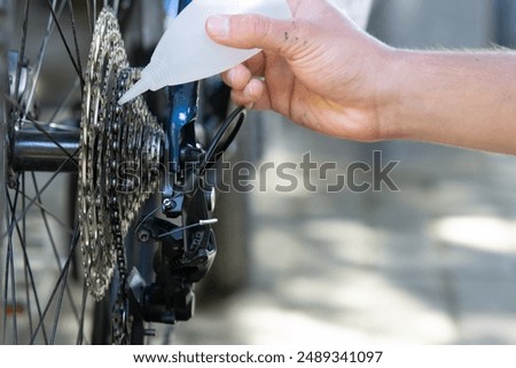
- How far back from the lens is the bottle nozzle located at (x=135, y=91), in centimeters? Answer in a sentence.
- Looking through the camera, the bottle nozzle located at (x=135, y=91) is about 103.6 centimeters away.
